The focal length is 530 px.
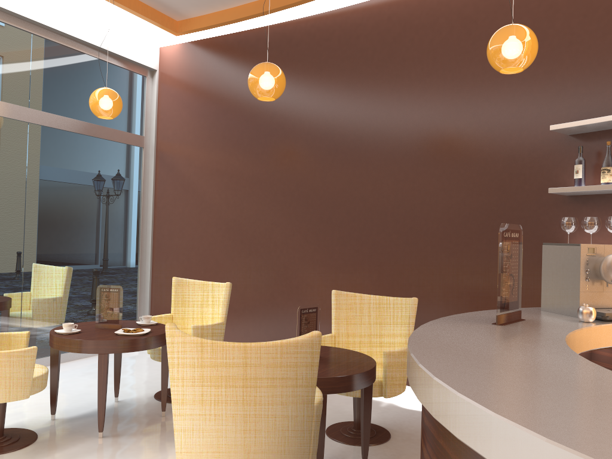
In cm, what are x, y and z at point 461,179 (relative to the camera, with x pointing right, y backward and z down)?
(134, -456, -43)

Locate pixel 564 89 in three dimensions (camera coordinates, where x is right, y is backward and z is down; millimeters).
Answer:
(1918, -3932, -1035)

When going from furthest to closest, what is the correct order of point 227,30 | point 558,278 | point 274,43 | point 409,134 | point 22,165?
1. point 227,30
2. point 274,43
3. point 22,165
4. point 409,134
5. point 558,278

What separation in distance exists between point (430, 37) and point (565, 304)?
312cm

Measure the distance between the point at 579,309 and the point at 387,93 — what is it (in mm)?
3268

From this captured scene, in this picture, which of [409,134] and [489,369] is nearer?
[489,369]

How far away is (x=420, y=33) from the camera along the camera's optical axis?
489cm

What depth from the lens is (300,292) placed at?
18.4 feet

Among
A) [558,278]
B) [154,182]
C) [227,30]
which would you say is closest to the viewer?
[558,278]

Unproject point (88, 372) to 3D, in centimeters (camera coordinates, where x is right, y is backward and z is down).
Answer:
(-221, -537, 145)

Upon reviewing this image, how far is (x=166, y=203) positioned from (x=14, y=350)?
3.51m

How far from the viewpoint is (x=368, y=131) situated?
5.21 m

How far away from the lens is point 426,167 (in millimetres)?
4802

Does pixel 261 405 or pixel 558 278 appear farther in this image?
pixel 558 278

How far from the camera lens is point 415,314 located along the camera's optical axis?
12.6 ft

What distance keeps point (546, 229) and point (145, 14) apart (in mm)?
4779

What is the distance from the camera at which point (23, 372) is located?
10.9 ft

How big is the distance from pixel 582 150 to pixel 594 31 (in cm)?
87

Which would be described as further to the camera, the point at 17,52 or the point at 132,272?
the point at 132,272

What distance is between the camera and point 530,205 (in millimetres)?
4112

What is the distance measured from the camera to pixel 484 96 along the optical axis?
4433mm

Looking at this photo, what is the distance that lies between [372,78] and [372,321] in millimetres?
2423

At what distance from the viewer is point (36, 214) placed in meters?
5.41
